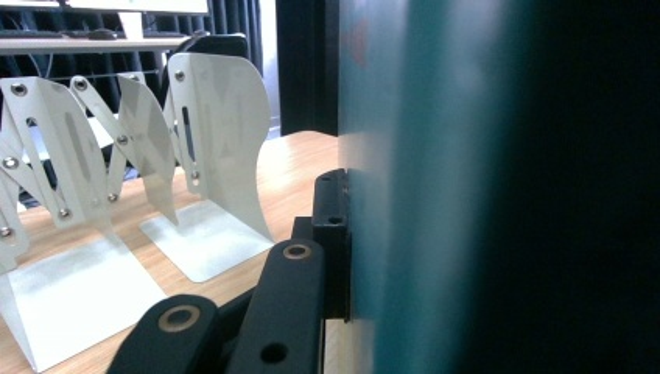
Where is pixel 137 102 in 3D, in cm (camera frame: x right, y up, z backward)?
(-16.7, 7.4, -29.4)

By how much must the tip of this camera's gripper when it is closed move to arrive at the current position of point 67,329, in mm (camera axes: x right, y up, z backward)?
(-194, -94, -123)

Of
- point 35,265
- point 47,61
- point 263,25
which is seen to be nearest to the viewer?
point 35,265

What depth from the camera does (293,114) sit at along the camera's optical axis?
169.3cm

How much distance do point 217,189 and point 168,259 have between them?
0.104m

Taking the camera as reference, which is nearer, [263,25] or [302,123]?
[302,123]

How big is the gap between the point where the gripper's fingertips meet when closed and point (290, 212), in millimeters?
290

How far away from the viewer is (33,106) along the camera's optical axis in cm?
27.2

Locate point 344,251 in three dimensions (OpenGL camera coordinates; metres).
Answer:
(0.005, -0.018, -0.096)

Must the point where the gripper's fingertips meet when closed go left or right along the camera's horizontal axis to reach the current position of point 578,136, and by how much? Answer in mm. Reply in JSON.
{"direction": "right", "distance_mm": 18}

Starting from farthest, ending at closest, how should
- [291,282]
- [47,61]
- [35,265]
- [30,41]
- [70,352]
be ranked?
[47,61] > [30,41] > [35,265] > [70,352] > [291,282]

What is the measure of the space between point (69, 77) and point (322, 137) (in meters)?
1.545

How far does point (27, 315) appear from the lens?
0.247 m

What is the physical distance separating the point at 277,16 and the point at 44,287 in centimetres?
151.3

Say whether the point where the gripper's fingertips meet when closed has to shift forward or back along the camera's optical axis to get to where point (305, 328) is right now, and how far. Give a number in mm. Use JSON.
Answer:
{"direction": "back", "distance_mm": 52}

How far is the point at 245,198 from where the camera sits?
35.1cm

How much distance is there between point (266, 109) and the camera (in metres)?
0.282

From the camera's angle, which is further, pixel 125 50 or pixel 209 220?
pixel 125 50

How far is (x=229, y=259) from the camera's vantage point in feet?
1.019

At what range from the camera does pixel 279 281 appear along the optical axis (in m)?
0.072

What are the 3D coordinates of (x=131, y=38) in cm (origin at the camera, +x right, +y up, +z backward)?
(-76.5, 57.6, -129.7)

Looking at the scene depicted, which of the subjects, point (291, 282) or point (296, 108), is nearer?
point (291, 282)

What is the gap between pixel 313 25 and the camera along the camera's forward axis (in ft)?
4.891

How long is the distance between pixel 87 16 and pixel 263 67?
1.073 m

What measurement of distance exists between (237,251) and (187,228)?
74 mm

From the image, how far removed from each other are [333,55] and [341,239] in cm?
157.4

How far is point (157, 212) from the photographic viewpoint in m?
0.387
